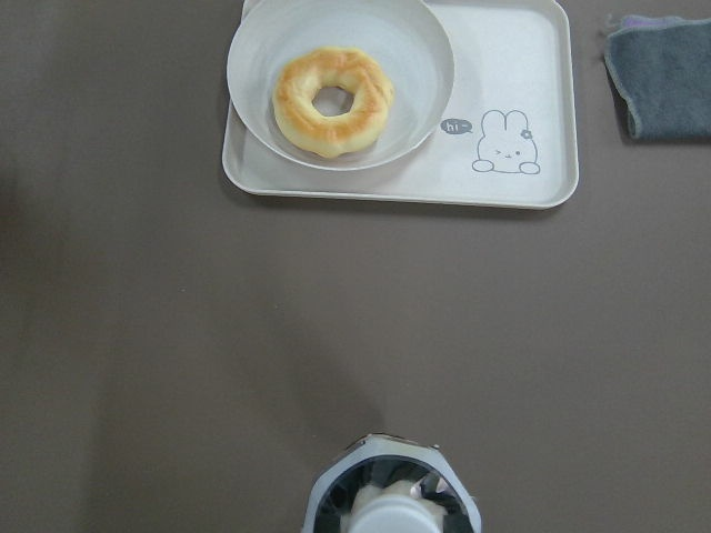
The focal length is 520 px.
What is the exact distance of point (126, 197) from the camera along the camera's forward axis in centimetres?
44.3

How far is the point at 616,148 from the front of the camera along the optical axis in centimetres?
46.3

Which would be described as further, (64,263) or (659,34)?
(659,34)

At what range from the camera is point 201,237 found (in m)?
0.435

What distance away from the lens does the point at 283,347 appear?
412 mm

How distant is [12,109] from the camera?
464 mm

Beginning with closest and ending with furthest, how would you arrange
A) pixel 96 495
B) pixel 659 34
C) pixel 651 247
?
pixel 96 495 → pixel 651 247 → pixel 659 34

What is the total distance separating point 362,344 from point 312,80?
22.8 centimetres

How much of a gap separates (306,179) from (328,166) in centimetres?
2.2

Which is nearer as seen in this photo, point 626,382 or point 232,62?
point 626,382

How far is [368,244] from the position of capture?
1.429 feet

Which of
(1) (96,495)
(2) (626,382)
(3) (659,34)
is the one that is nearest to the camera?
(1) (96,495)

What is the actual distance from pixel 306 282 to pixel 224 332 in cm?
7.6

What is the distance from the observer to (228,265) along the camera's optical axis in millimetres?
429

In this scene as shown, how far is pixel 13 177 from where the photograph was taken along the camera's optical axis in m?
0.447

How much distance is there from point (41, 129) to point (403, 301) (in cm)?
35.5

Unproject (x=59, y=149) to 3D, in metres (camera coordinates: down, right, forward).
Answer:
(-0.106, -0.261, 0.454)

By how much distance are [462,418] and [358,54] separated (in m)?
0.315

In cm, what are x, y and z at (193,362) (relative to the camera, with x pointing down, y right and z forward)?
(7.4, -12.8, 40.8)

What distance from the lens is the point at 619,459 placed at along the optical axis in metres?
0.394

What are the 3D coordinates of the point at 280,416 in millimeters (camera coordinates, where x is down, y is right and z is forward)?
(114, -58, 398)

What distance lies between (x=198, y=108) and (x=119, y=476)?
0.314 meters
